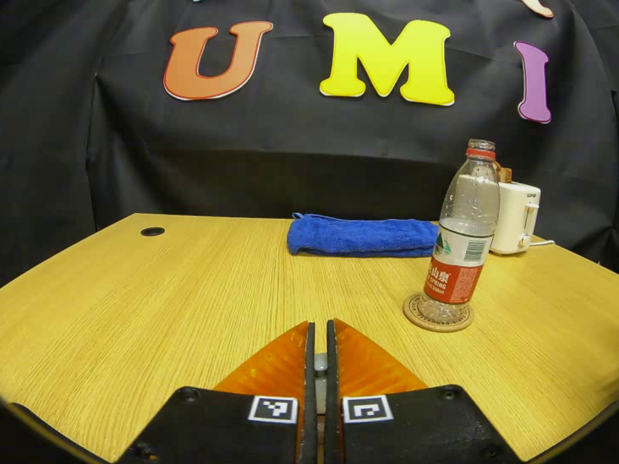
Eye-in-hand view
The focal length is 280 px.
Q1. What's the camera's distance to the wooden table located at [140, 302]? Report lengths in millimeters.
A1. ~276 millimetres

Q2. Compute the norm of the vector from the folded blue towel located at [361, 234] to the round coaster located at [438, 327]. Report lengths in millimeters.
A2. ~267 millimetres

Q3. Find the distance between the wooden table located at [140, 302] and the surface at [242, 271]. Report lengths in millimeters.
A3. ~162 millimetres

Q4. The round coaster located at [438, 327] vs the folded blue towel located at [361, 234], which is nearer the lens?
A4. the round coaster

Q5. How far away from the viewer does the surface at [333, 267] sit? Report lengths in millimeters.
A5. ~425 millimetres

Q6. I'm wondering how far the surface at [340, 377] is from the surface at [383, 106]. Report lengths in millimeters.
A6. ~639 millimetres

